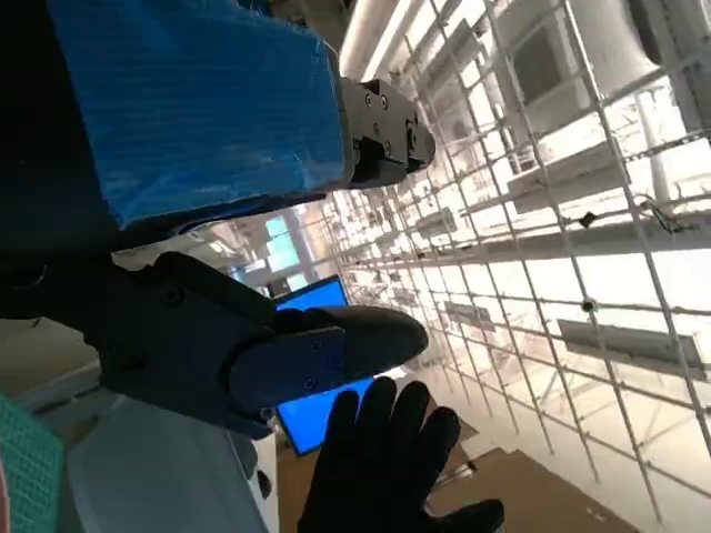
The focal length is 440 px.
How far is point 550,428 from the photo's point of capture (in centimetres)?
392.0

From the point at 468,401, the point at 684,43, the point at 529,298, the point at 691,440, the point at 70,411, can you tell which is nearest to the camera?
the point at 70,411

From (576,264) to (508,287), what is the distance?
102.9cm

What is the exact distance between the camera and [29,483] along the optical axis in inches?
17.34

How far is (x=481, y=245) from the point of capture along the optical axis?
412.0 cm

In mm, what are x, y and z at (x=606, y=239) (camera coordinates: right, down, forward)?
(1593, -190, 2736)

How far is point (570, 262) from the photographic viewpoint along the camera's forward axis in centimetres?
318.8

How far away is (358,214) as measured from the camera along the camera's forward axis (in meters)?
5.559

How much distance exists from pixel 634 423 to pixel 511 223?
171.4cm

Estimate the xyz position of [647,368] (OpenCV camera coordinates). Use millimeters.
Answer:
(1954, 659, 2877)

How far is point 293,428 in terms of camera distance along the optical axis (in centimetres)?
142.2

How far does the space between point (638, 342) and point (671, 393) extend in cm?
36.1

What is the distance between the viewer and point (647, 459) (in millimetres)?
2988

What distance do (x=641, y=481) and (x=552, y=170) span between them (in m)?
2.232

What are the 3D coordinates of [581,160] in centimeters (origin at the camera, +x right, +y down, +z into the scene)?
(143.3, -68.6, 272.5)

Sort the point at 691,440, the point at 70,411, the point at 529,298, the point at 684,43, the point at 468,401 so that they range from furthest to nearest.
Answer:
the point at 468,401 > the point at 529,298 > the point at 691,440 > the point at 684,43 > the point at 70,411

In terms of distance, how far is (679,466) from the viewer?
2773 mm

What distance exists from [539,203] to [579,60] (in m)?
1.049

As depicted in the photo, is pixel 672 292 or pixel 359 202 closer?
pixel 672 292

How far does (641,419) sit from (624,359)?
0.439m

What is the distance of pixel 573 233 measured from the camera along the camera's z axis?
2.991 m

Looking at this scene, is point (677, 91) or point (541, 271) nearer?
point (677, 91)

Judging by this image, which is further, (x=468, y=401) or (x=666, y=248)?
(x=468, y=401)
